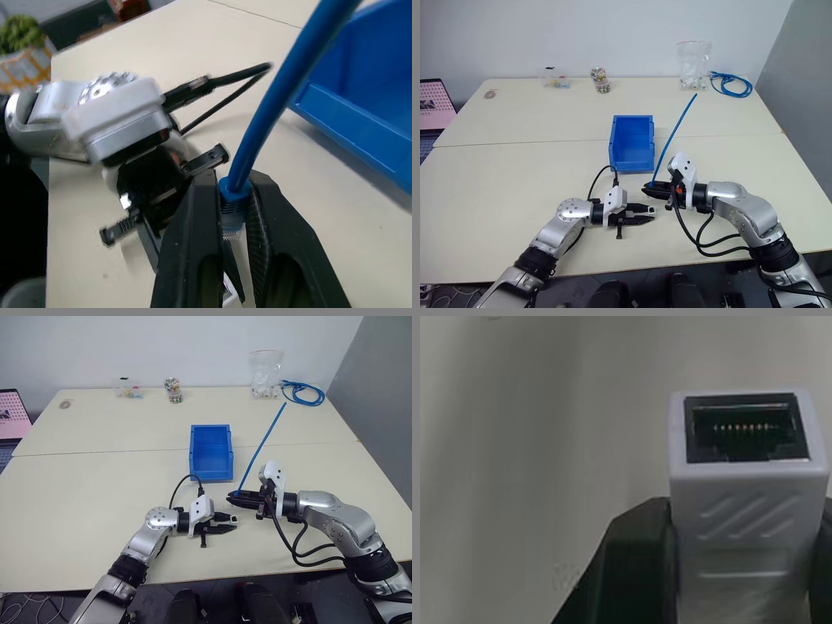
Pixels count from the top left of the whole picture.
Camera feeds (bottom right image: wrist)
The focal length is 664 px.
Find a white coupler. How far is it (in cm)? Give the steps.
Location: (749, 509)
Opposite edges: (672, 509), (822, 509)
Span in the image = 822 - 672 = 150 px
True span ≈ 1.9 cm
Distance from the camera = focal length · true span / span in the image = 664 · 1.9 / 150 = 8.4 cm
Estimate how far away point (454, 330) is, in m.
0.167
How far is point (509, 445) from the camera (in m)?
0.137
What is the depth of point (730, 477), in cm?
8.1
